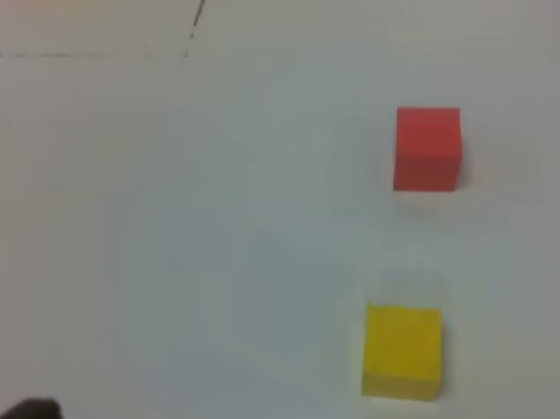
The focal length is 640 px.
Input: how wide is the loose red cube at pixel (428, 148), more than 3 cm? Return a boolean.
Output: True
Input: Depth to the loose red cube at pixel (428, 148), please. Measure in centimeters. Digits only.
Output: 40.6
